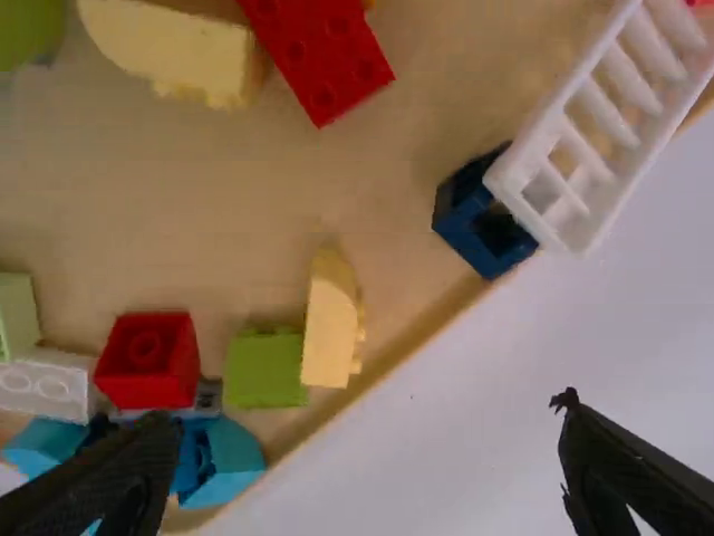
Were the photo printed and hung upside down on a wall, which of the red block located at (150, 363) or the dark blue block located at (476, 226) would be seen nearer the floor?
The dark blue block.
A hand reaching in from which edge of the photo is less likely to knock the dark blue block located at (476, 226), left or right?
Left.
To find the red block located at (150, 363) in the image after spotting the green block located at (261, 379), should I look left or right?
Left.
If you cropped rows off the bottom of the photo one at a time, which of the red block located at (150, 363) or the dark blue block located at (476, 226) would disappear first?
The red block.
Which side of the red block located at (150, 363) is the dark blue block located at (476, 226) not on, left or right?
Left.
